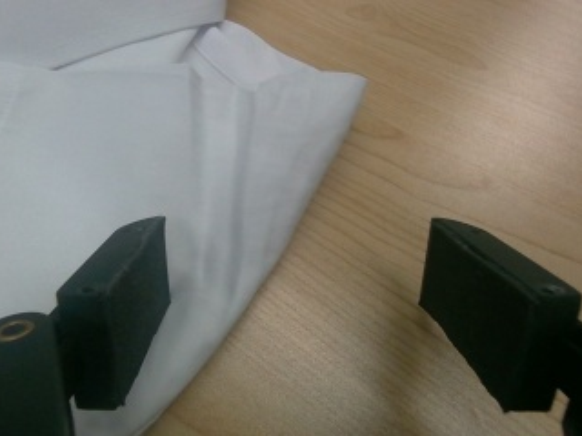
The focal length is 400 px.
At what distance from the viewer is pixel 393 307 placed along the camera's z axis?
0.361 ft

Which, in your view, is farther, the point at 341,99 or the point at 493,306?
the point at 341,99

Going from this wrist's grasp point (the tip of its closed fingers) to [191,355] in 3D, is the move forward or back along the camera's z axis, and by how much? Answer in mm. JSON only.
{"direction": "back", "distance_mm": 20}

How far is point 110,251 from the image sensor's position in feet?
0.236

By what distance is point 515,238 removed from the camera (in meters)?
0.126

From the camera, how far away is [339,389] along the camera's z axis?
0.320 feet

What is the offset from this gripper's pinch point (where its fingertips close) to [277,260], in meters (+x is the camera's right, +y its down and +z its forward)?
(-0.005, 0.006, 0.000)

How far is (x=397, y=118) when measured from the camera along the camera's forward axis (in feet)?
0.483

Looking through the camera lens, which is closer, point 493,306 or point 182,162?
point 493,306

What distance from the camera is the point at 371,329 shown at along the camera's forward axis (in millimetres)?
106

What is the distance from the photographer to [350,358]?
0.102 m

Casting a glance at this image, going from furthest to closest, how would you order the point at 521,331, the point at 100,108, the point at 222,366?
the point at 100,108 → the point at 222,366 → the point at 521,331

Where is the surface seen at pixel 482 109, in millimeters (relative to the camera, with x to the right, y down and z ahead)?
(73, -41, 155)

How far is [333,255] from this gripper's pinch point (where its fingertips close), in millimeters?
13

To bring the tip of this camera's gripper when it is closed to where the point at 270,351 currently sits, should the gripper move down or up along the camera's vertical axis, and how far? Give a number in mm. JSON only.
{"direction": "down", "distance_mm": 27}

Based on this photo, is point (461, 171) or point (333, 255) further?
point (461, 171)

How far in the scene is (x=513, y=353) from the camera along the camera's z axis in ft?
0.223

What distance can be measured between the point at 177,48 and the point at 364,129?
2.91 inches

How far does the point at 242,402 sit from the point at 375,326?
39 millimetres

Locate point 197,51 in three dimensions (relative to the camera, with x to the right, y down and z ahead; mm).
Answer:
(-35, -63, 146)

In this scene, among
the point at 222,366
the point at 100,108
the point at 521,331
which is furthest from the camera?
the point at 100,108

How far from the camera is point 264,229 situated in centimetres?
10.3

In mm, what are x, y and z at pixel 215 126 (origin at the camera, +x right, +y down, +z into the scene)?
(-22, -27, 114)

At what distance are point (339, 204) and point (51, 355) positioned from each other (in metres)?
0.090

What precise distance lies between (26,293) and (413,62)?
6.22 inches

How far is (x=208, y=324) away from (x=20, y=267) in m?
0.049

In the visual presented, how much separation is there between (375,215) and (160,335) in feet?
0.239
